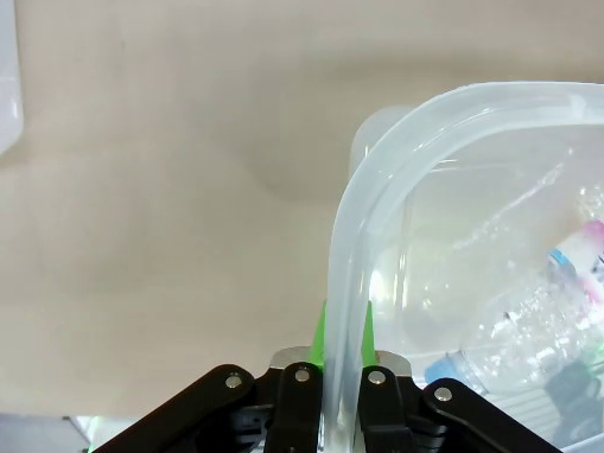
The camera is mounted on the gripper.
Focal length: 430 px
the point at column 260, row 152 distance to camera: 0.296m.
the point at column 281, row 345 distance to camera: 0.363m.
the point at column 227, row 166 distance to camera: 0.298m.
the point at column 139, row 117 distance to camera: 0.279m.
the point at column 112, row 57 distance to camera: 0.261m.
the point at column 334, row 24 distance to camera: 0.263m.
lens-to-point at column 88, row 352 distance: 0.356m.
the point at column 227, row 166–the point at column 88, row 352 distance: 0.225m.
